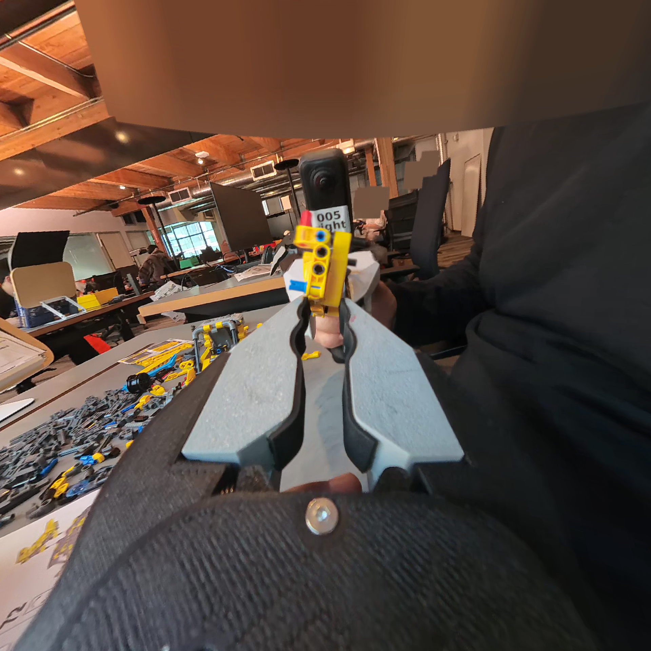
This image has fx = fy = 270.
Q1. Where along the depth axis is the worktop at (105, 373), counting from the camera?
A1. Its depth is about 22.7 inches.

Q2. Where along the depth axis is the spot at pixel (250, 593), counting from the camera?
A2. Its depth is about 1.6 inches.

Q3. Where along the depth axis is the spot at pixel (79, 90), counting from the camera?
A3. Its depth is about 136.4 inches.

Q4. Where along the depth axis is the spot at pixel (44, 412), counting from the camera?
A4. Its depth is about 17.9 inches.

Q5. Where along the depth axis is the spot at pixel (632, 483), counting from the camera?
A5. Its depth is about 4.4 inches.

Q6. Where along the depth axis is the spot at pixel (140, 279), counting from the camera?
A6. Its depth is about 154.6 inches.

